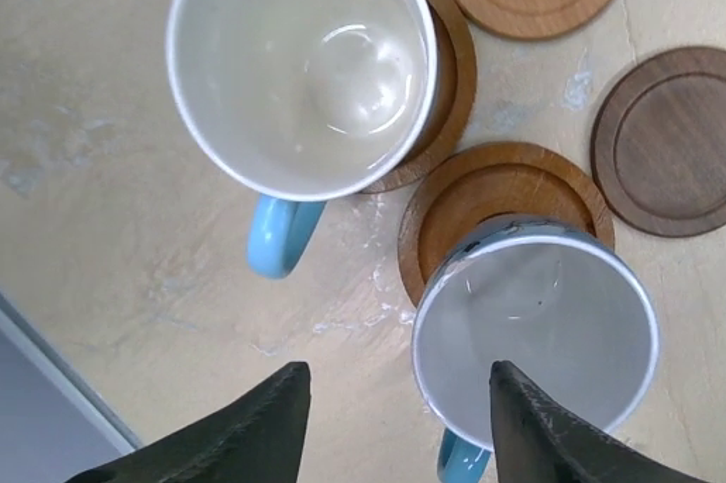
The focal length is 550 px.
### For a grab at the centre of this view, which way would the grab be too far relative to the blue cup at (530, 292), right or left?
(A) left (B) right
A

### Which answer, left or right, is the mistaken side of the gripper where the blue cup sits in the camera view?
(A) left (B) right
A

